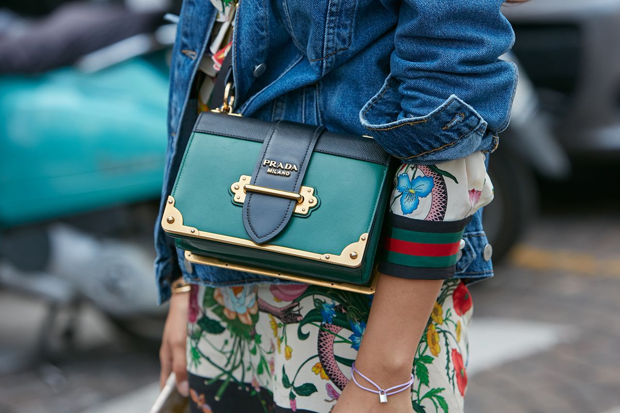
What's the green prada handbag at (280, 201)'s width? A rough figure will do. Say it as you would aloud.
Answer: Twenty centimetres.
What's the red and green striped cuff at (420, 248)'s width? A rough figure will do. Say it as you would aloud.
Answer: Seven centimetres.
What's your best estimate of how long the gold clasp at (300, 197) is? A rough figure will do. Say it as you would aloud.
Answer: Nine centimetres.
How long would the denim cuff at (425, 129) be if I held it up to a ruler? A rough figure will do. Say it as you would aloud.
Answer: Thirteen centimetres.
